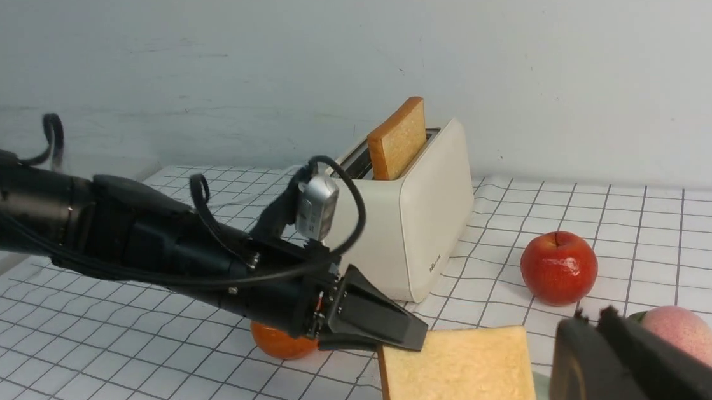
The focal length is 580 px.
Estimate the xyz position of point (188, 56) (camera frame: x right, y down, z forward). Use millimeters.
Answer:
(-319, -273, 1118)

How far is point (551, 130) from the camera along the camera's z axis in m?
0.860

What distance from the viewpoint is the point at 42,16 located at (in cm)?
124.2

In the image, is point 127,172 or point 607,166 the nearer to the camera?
point 607,166

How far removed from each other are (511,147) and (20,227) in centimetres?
70.9

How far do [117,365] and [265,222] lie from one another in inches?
15.04

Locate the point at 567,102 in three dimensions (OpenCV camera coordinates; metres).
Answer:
(0.302, -0.140, 0.828)

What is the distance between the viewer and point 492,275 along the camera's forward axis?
2.325 ft

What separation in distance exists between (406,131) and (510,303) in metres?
0.230

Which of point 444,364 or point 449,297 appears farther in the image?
point 449,297

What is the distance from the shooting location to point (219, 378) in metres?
0.638

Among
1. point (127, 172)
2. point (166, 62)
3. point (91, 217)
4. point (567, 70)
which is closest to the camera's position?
point (91, 217)

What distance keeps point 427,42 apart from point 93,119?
2.796 feet

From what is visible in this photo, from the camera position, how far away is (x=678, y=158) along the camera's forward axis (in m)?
0.797

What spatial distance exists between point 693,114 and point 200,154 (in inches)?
36.11

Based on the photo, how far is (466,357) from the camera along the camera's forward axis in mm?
409

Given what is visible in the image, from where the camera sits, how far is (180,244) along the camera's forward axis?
40.4 cm

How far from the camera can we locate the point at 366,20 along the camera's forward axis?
0.908 metres

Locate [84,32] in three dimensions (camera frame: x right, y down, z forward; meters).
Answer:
(-0.553, -0.341, 1.209)

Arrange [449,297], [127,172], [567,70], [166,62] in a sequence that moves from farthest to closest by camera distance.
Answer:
[127,172], [166,62], [567,70], [449,297]

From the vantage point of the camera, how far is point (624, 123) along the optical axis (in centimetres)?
80.7

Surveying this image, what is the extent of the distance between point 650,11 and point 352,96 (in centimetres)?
46.3

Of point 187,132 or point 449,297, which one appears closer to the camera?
point 449,297
